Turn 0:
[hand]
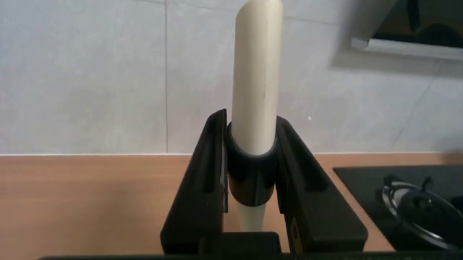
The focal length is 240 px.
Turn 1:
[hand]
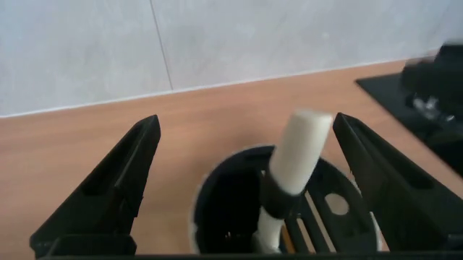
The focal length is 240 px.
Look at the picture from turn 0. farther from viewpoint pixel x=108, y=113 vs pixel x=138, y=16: Pixel x=108, y=113.
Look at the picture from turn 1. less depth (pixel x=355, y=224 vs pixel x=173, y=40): Pixel x=355, y=224.
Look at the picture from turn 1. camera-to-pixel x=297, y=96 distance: 65.3 centimetres.
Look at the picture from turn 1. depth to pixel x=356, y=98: 65.0 centimetres.
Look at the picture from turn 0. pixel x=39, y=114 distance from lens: 58.7 centimetres.
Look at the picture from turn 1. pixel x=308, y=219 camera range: 17.8 centimetres.
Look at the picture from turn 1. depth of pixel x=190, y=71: 66.6 centimetres.
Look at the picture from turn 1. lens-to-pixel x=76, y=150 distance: 49.6 centimetres.
